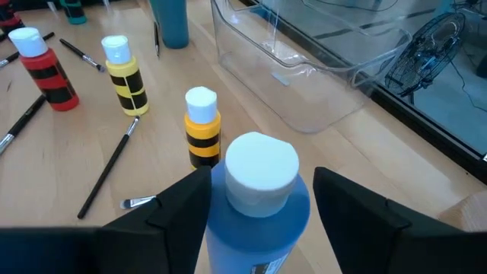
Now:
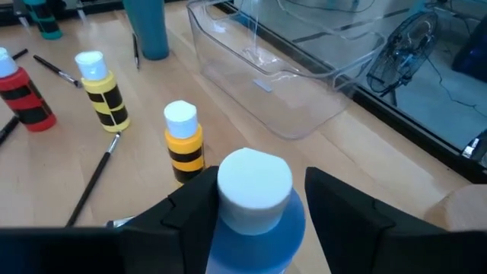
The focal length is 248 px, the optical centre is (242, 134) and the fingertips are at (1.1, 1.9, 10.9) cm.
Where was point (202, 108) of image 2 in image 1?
[220, 97]
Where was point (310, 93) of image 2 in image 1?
[328, 89]
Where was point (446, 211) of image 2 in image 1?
[462, 213]
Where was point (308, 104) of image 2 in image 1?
[325, 100]
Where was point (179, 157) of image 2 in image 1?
[197, 143]
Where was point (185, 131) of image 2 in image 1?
[204, 116]
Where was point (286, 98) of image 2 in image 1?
[303, 93]
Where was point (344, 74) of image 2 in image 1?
[363, 71]
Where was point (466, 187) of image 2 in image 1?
[483, 192]
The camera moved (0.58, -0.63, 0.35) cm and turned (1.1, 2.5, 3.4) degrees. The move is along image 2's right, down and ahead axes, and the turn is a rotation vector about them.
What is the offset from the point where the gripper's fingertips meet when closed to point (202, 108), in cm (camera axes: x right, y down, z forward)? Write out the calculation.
In image 1: (220, 97)
Lens distortion: small
Corrected for the turn = (220, 97) rotated by (-1.1, -2.5, -3.4) degrees = (207, 103)
Parallax in x = 207 - 202 = 5 px, too small to triangulate
Depth ≈ 36.1 cm
Right of the camera = (x - centre x) × depth / focal length = (202 - 242) × 36.1 / 248 = -5.8 cm
Down from the camera = (y - centre y) × depth / focal length = (108 - 134) × 36.1 / 248 = -3.8 cm
Offset = (right, down, depth) - fingertips = (-5.8, -3.8, 36.1) - (1.1, 1.9, 10.9) = (-6.9, -5.7, 25.2) cm
If I closed now, would that point be between the fingertips? no
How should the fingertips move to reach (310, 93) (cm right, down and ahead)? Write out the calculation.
In image 1: (328, 89)
Lens distortion: small
Corrected for the turn = (328, 89) rotated by (-1.1, -2.5, -3.4) degrees = (313, 90)
Parallax in x = 313 - 310 = 3 px, too small to triangulate
Depth ≈ 27.2 cm
Right of the camera = (x - centre x) × depth / focal length = (310 - 242) × 27.2 / 248 = 7.5 cm
Down from the camera = (y - centre y) × depth / focal length = (93 - 134) × 27.2 / 248 = -4.5 cm
Offset = (right, down, depth) - fingertips = (7.5, -4.5, 27.2) - (1.1, 1.9, 10.9) = (6.4, -6.4, 16.3) cm
If I closed now, would that point be between the fingertips? no
